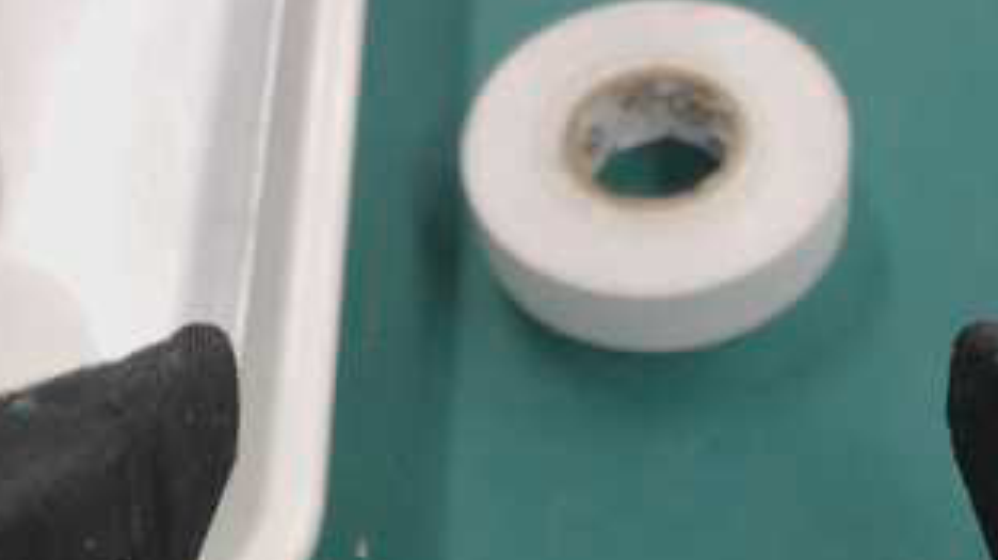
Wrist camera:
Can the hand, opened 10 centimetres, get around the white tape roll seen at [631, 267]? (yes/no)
yes
